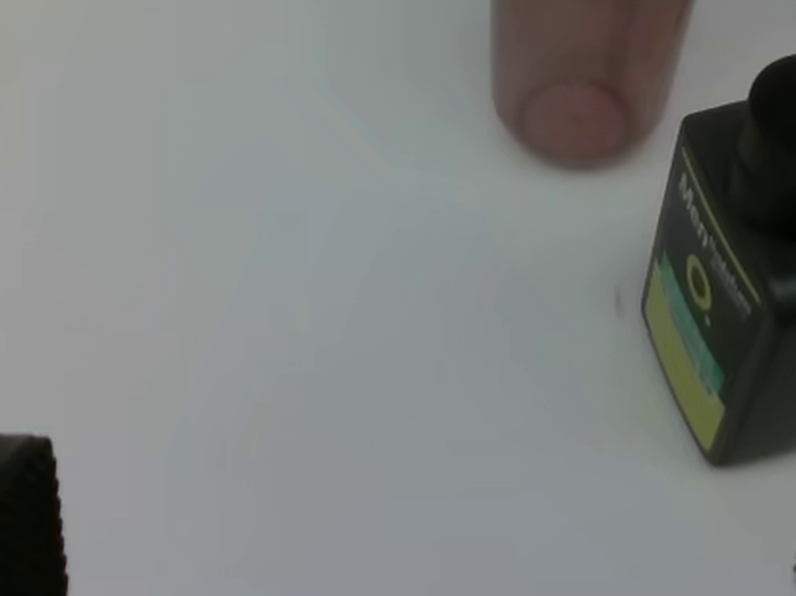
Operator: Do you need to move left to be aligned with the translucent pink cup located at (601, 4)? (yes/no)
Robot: no
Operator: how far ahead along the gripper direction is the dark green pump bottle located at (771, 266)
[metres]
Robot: about 0.138 m
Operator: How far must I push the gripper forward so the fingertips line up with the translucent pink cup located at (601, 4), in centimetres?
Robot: about 22.8 cm
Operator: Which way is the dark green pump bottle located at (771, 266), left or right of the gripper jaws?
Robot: right
